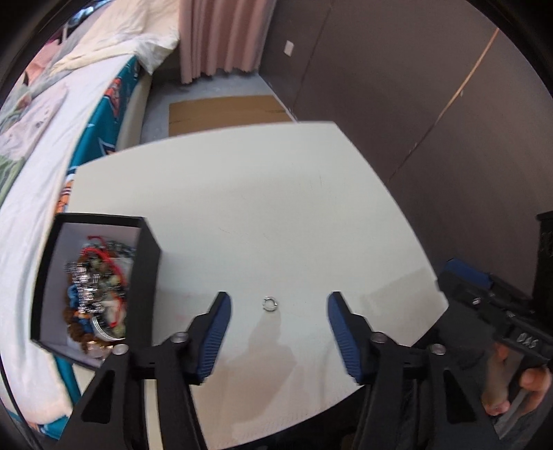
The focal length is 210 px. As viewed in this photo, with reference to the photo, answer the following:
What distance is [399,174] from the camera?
2.010 feet

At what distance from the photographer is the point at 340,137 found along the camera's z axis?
0.327 metres

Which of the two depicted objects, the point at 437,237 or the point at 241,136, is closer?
the point at 241,136

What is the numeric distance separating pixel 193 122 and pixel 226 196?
3.244ft

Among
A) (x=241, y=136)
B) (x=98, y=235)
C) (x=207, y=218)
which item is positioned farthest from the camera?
(x=241, y=136)

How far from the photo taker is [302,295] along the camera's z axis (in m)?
0.196

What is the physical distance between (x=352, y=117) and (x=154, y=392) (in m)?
0.959

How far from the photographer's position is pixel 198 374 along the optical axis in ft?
0.205

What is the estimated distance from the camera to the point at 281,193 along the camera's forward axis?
0.808ft

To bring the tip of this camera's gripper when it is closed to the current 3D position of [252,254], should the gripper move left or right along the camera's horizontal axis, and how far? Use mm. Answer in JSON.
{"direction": "left", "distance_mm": 24}

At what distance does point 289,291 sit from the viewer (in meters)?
0.195

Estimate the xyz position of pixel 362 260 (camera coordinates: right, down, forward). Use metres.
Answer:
(0.096, 0.023, 0.228)

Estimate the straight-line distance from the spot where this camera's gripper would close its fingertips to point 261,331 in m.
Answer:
0.063

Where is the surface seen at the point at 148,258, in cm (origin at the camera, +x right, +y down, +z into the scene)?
(-10.3, 1.4, 14.6)

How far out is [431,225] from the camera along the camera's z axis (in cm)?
53.9

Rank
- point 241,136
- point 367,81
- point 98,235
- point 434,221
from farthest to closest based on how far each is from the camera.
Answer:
point 367,81
point 434,221
point 241,136
point 98,235

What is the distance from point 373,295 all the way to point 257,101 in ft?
4.377

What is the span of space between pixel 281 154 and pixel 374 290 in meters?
0.210

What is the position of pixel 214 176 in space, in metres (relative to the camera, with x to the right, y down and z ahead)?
(-0.075, -0.075, 0.236)

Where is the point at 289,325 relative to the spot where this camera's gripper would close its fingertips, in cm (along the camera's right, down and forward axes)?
(1.0, 4.1, 5.0)

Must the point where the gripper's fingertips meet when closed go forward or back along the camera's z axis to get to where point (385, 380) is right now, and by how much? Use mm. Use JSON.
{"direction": "back", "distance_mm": 80}

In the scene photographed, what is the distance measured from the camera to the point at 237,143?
0.889 feet

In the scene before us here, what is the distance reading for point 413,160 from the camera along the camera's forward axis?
54.0cm

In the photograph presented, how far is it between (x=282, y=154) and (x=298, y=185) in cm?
5.8

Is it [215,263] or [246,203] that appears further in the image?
[246,203]

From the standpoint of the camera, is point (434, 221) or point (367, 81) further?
point (367, 81)

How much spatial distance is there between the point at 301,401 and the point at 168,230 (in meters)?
0.205
